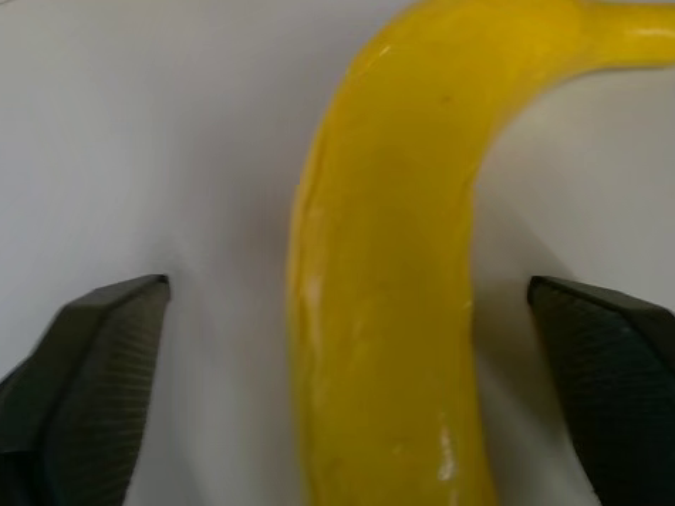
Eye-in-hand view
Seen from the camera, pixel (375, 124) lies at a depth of 0.084 m.
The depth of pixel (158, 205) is 0.112 m.
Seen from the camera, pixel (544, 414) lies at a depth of 0.094 m.
